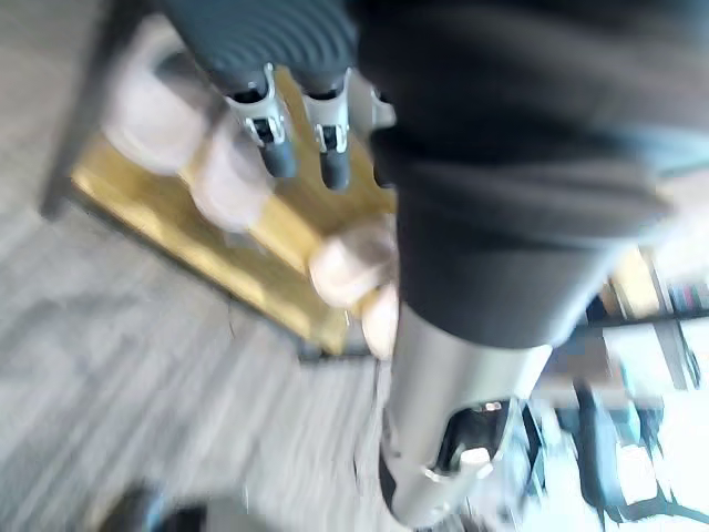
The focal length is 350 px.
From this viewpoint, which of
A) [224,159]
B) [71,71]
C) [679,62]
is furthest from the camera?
[71,71]

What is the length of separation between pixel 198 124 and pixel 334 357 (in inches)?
25.69

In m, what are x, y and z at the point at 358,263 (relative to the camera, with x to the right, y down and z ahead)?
(-0.006, -0.036, 0.542)

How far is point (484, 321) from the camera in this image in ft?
0.305

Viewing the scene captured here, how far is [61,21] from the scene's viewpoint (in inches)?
22.45

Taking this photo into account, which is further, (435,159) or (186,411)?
(186,411)

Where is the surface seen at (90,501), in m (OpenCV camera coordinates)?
(-0.403, 0.320, 0.512)

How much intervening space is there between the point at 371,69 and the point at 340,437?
971 millimetres

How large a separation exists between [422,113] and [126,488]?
0.711m

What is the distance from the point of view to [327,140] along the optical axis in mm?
184

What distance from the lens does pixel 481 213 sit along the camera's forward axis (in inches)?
2.67

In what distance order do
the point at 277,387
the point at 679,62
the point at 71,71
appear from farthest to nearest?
the point at 277,387 → the point at 71,71 → the point at 679,62

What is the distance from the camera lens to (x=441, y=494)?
14.7 cm

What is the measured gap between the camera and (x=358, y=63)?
0.077 metres

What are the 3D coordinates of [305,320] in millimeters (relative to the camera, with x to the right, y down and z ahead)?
(-128, 78, 774)

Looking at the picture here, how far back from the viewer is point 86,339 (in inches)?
21.59

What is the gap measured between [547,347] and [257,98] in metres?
0.147

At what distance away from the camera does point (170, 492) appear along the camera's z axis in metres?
0.594

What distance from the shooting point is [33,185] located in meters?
0.515

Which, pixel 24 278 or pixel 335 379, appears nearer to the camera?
pixel 24 278

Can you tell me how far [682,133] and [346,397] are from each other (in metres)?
0.984

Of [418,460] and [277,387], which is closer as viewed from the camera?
[418,460]

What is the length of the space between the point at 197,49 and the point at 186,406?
26.48 inches
